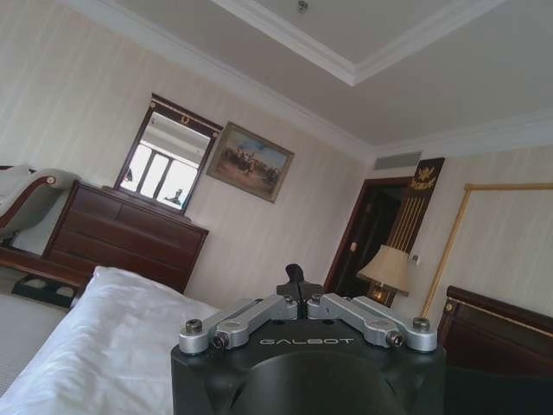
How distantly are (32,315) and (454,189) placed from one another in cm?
288.2

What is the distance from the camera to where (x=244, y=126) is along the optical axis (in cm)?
366.3

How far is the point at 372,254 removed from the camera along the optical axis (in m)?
3.953

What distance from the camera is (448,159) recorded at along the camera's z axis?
299.9 centimetres

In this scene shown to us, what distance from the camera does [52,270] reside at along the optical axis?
1.422m

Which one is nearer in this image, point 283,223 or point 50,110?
point 50,110

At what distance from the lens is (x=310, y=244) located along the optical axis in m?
3.987

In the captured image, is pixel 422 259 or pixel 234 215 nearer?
pixel 422 259

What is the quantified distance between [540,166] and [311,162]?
7.185 feet

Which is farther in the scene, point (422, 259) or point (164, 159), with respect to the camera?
point (164, 159)

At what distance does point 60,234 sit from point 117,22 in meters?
2.051

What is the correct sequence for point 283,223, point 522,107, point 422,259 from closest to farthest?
point 522,107, point 422,259, point 283,223

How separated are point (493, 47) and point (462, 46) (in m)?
0.167

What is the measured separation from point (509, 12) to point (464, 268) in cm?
159.4

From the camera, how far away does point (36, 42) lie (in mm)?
3012

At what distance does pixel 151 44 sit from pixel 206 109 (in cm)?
79.2

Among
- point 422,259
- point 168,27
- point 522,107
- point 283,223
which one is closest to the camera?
point 522,107

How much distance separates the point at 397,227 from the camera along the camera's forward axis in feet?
10.581

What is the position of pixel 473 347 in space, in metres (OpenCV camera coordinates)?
(1.216, 0.842, 2.110)

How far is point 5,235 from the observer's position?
2542mm

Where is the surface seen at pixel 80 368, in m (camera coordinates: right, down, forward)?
(-0.436, 0.346, 0.746)

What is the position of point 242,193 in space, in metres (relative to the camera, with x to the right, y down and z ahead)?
(-0.389, -0.205, 3.697)

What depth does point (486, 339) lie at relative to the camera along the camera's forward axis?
2.052 m
